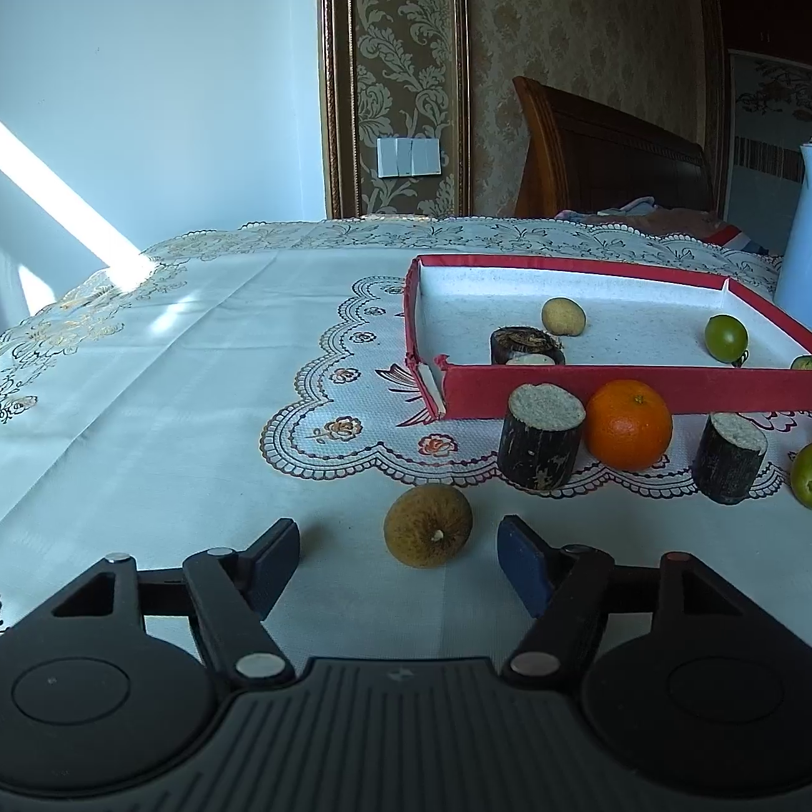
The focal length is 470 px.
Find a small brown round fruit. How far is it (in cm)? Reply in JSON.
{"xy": [430, 523], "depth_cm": 14.6}
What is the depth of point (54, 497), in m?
0.18
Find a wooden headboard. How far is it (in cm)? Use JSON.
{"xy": [593, 156], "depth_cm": 122.8}
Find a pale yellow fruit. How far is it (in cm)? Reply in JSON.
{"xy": [561, 314], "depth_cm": 29.8}
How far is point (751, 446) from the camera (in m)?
0.16
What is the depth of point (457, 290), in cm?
37.2
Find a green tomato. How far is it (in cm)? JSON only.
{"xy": [724, 333], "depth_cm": 26.4}
